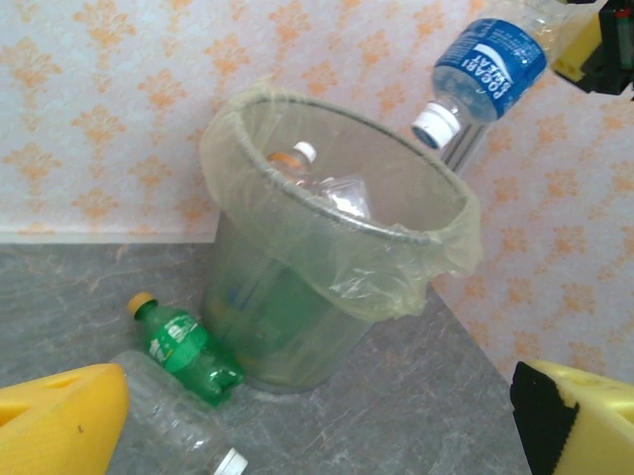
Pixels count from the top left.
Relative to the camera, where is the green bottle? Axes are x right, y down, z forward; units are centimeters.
[-14.3, 11.4, 41.9]
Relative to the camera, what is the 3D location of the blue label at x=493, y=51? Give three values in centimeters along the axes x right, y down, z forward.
[12.1, -12.4, 25.7]
